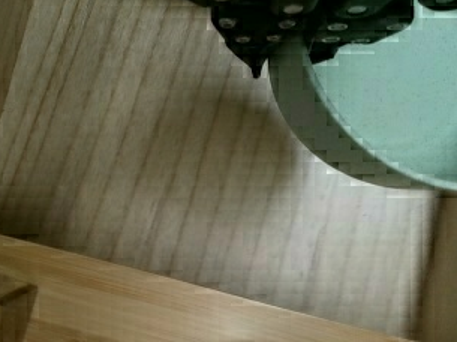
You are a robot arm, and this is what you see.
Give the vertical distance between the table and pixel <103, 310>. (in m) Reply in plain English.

It's 0.100 meters up.

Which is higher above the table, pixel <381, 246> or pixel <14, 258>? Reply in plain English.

Pixel <14, 258> is higher.

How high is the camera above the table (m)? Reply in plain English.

It's 0.344 meters up.

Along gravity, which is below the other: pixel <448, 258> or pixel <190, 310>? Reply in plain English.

Pixel <448, 258> is lower.

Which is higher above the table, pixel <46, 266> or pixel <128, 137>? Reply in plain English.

It's pixel <46, 266>.

